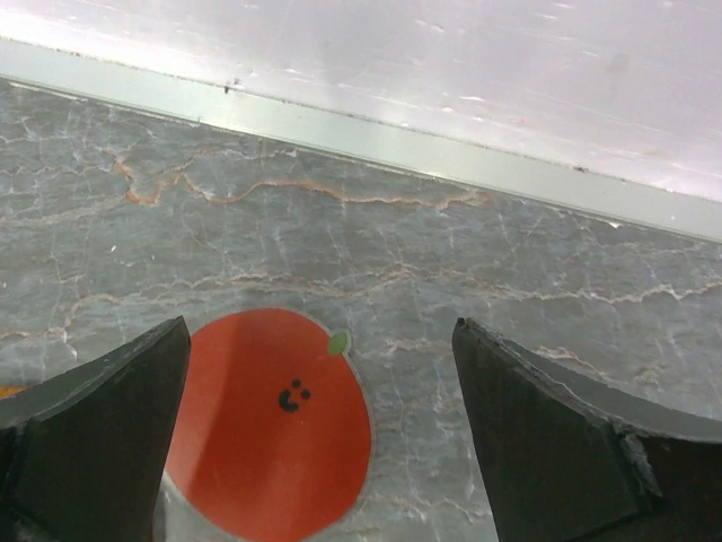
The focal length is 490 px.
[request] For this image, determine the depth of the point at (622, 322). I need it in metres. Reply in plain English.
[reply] Around 0.208 metres.
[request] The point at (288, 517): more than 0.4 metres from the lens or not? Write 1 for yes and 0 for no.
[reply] 0
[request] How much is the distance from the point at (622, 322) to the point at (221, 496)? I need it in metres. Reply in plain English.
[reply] Around 0.172 metres.
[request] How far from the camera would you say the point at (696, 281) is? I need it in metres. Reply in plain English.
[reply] Around 0.218 metres.
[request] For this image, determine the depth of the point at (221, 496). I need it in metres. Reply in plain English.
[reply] 0.170 metres or so.
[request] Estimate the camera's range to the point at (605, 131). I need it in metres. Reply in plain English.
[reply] Approximately 0.215 metres.
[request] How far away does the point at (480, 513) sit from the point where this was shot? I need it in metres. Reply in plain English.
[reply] Somewhere near 0.180 metres.
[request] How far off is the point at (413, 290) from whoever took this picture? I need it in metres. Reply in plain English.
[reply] Approximately 0.201 metres.
